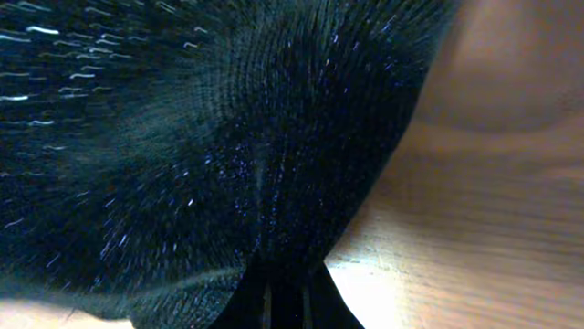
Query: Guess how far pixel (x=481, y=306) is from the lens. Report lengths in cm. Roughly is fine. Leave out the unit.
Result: 12
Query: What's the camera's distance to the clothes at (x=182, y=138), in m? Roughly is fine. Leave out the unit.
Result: 0.15
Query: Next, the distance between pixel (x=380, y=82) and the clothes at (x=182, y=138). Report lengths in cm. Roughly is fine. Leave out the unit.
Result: 10
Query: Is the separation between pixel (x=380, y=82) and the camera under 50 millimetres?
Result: No.
